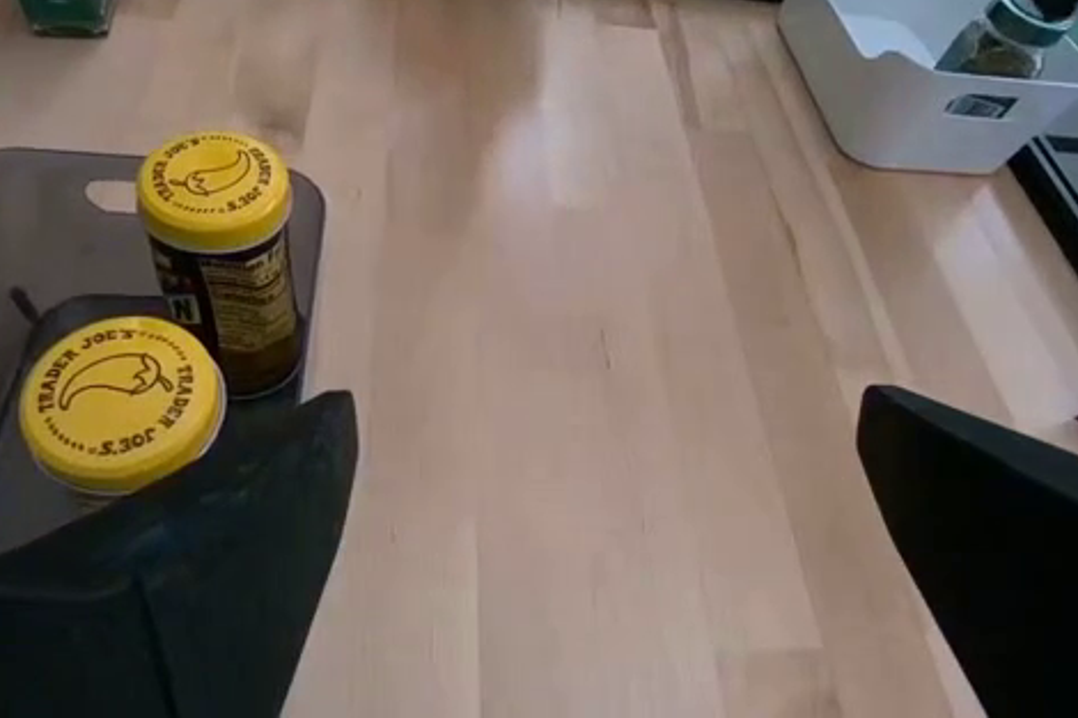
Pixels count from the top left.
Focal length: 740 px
Can you confirm whether the yellow-lidded spice jar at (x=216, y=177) is narrower than 6 centimetres? Answer yes or no. Answer: Yes.
With respect to the picture, does the yellow lid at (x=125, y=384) head down or up to reach the yellow-lidded spice jar? Answer: Up.
which way would the yellow-lidded spice jar have to go, left or right, to be in the middle of the frame horizontally? Answer: Right.
